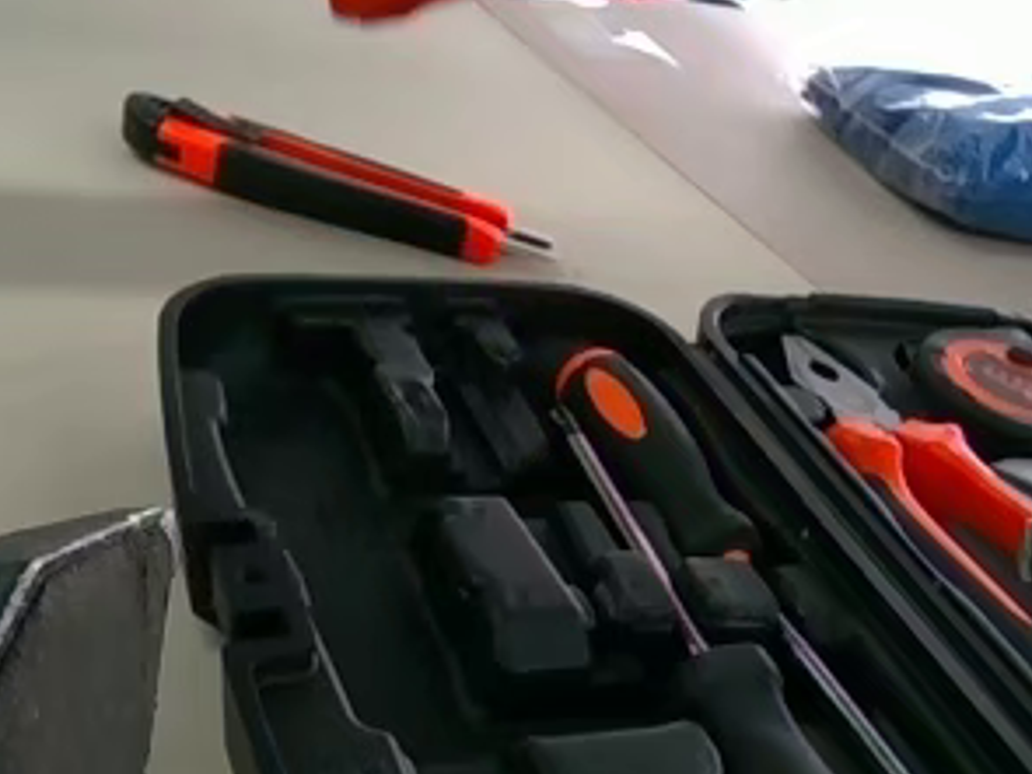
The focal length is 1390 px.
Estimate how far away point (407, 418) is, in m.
0.319
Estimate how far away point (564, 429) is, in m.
0.335
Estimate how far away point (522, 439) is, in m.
0.330
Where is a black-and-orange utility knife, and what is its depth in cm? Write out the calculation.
Position in the image: (330, 176)
Edge pixels: (123, 118), (508, 247)
Span in the image = √((508 - 123)² + (247 - 118)²) = 406 px
True span ≈ 13.4 cm
Depth = focal length · true span / span in the image = 1390 · 13.4 / 406 = 45.9 cm
